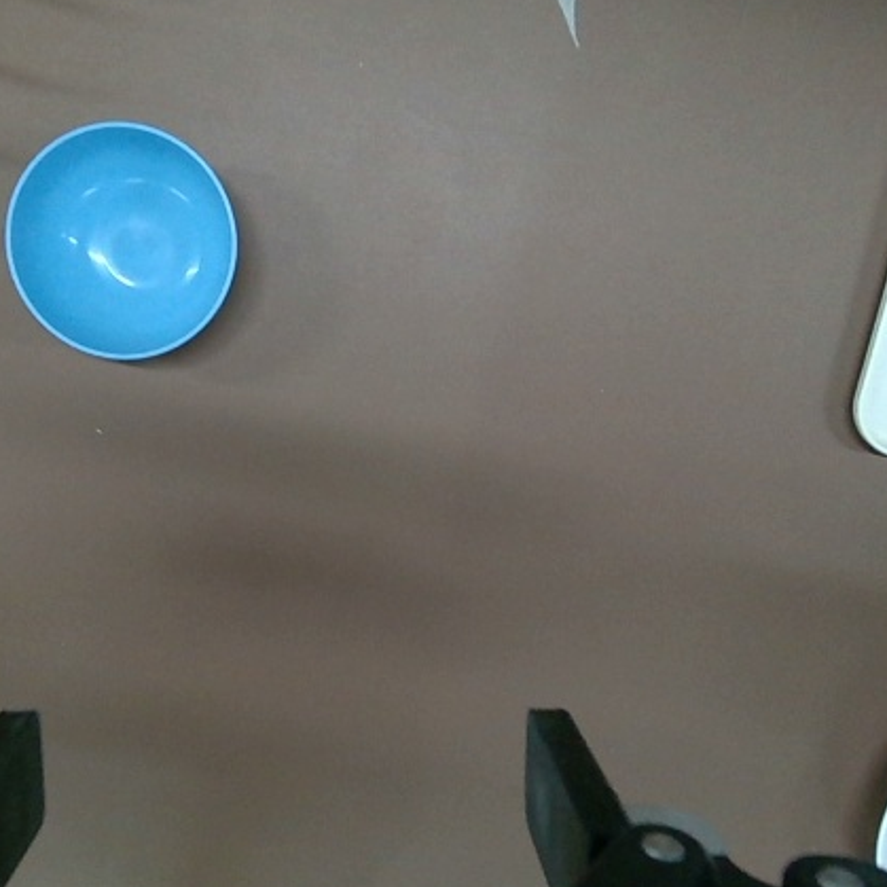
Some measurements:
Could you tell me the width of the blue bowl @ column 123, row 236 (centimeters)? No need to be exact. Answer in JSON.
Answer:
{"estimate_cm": 13}
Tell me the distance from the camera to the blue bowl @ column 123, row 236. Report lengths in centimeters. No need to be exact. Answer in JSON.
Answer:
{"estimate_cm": 51}
